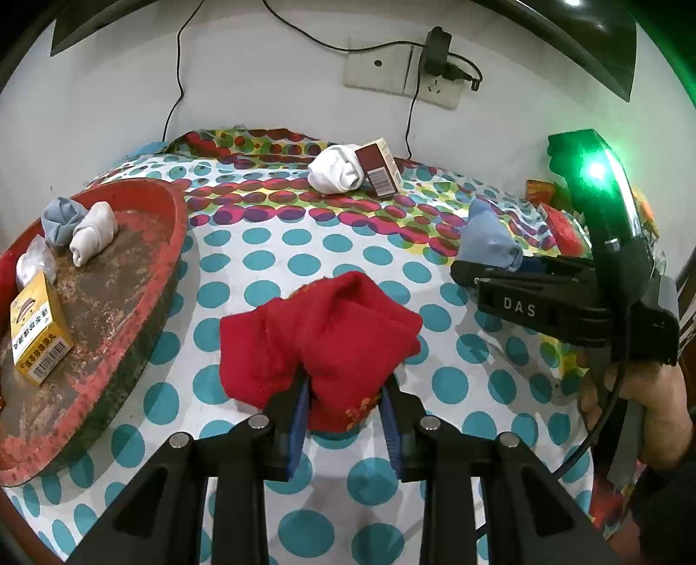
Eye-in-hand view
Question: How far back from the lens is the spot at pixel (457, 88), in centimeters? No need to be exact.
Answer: The spot at pixel (457, 88) sits about 27 centimeters away.

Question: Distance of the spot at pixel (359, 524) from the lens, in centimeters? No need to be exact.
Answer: The spot at pixel (359, 524) sits about 9 centimeters away.

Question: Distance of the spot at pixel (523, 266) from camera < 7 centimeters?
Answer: no

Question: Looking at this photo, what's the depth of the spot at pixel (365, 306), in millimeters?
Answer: The depth is 126 millimeters.

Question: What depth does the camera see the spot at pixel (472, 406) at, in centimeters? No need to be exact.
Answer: That's 13 centimeters.

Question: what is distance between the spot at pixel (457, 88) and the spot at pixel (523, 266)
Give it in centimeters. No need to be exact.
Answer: Somewhere around 29 centimeters.

